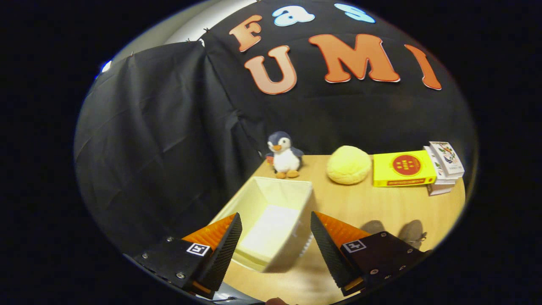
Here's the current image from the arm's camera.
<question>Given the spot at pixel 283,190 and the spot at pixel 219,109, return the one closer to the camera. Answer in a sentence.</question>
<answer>The spot at pixel 283,190 is closer to the camera.</answer>
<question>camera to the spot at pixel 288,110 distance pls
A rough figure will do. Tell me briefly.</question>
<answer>Roughly 74 cm from the viewpoint.</answer>
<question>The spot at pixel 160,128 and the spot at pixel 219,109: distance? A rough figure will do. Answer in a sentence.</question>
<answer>That's roughly 42 cm.</answer>
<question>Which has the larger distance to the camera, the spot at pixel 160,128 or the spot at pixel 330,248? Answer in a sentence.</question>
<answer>The spot at pixel 160,128 is further away.</answer>
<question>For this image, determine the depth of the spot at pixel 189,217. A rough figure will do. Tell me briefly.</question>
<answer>Approximately 68 cm.</answer>
